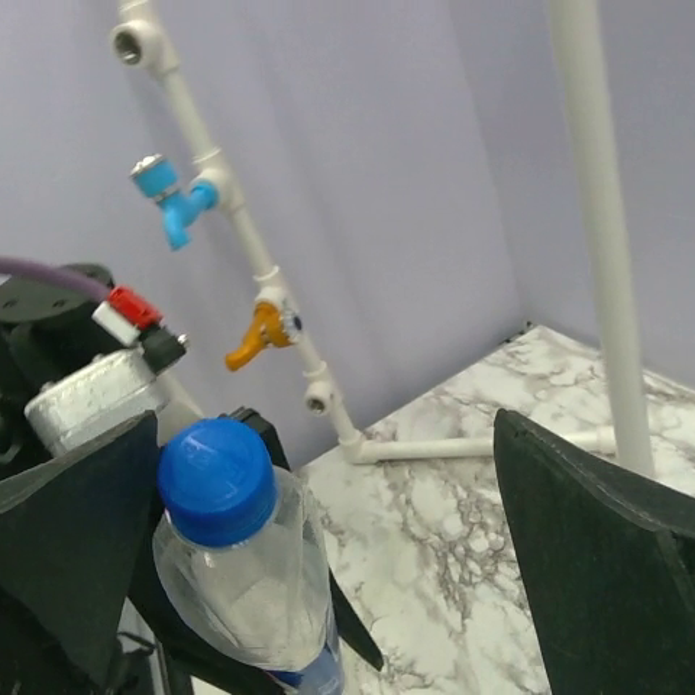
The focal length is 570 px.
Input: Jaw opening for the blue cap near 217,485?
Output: About 1 inch.
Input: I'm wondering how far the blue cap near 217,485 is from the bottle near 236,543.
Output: About 1 inch.
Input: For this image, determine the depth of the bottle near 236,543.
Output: About 6 inches.
